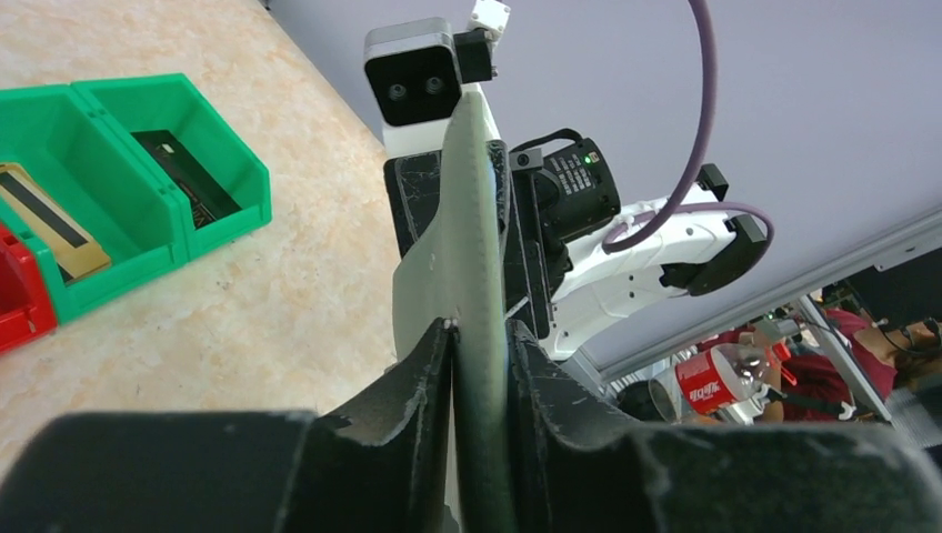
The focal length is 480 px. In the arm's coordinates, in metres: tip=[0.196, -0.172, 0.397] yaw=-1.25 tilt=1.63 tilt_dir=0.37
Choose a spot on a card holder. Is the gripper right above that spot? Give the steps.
Card holder: pixel (467, 222)
Going straight down, the gripper lands: below the image
Offset right in the image ≈ -0.029 m
Offset up in the image ≈ 0.002 m
Image right, in the arm's axes = (cos(yaw), sin(yaw)) = (cos(-1.25), sin(-1.25)) = (0.315, -0.949)
Image up, in the arm's axes = (-sin(yaw), cos(yaw)) = (0.949, 0.315)
Move = offset right · image right + offset up · image up = -0.029 · (0.315, -0.949) + 0.002 · (0.949, 0.315) = (-0.007, 0.028) m
Target = tip + move = (0.196, -0.172) + (-0.007, 0.028) = (0.189, -0.144) m
Length of the move = √((-0.007)² + 0.028²) = 0.029 m
Lined up (within 0.02 m)? 0.029 ≥ 0.02, so no
